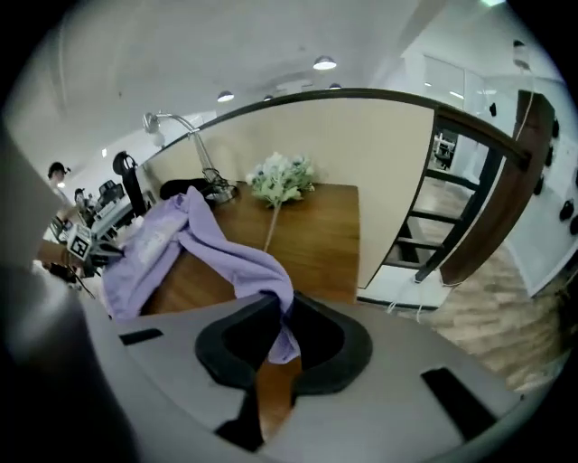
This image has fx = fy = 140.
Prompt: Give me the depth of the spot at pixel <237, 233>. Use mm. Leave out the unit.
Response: 300

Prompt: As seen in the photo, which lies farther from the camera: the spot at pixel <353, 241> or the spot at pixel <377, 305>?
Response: spot at pixel <377, 305>

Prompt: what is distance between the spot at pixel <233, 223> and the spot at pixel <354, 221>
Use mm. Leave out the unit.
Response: 287

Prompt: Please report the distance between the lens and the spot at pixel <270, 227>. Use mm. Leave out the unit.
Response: 300

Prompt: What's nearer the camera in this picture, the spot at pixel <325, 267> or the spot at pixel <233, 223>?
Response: spot at pixel <325, 267>

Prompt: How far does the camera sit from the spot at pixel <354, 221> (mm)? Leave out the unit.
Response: 276

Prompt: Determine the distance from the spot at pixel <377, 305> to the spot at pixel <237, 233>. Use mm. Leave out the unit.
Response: 900

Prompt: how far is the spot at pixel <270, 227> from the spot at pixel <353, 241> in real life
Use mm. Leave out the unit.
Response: 174

